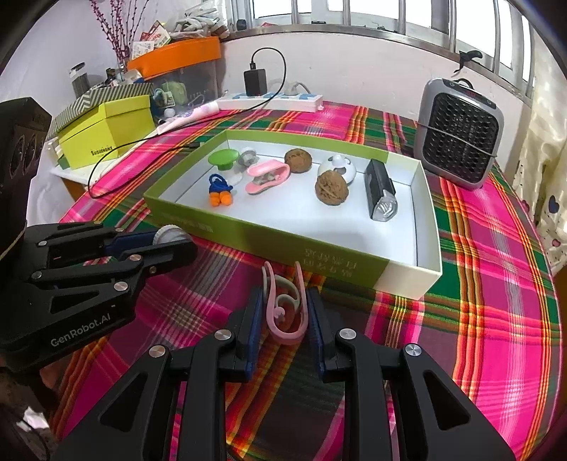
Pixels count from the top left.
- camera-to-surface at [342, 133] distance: 30.6 cm
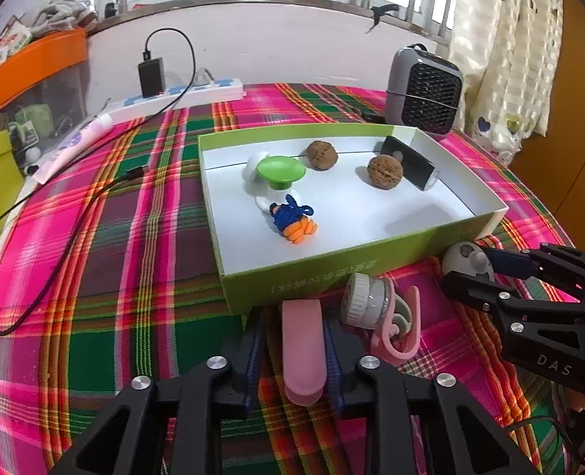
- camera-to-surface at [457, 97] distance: 26.4 cm
